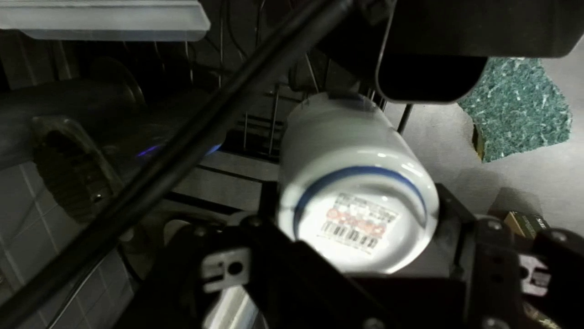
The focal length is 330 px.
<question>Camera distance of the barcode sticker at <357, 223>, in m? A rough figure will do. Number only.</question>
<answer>0.14</answer>
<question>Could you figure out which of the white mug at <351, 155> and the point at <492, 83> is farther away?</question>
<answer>point at <492, 83></answer>
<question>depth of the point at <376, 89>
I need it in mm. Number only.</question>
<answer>141</answer>
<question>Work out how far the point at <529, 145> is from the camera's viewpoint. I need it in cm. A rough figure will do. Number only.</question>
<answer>30</answer>
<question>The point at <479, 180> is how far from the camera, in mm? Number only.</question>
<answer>358</answer>
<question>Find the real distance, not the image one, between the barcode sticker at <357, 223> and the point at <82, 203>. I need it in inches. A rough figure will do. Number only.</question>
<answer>7</answer>
